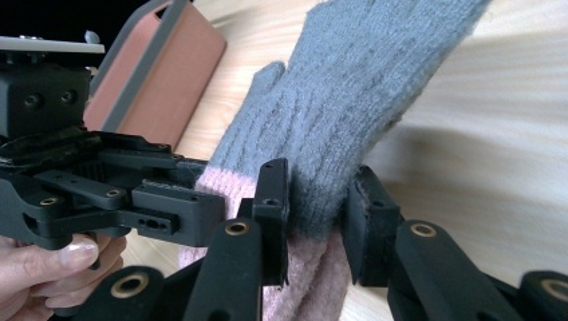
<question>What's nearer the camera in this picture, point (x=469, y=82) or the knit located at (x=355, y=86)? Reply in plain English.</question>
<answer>Going with the knit located at (x=355, y=86).</answer>
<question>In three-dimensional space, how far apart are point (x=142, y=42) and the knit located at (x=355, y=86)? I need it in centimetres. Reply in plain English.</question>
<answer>My estimate is 50.1 centimeters.</answer>
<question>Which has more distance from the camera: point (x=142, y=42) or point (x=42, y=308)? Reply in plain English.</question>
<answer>Looks like point (x=142, y=42).</answer>
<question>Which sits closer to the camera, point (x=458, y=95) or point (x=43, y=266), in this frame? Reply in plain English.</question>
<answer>That's point (x=43, y=266).</answer>
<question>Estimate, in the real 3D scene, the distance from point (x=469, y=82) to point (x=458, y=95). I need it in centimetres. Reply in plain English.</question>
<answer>~1.0 centimeters</answer>
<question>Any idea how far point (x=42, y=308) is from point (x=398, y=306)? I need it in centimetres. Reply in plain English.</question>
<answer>~20.6 centimeters</answer>
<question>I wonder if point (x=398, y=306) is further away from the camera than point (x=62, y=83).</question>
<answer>no</answer>
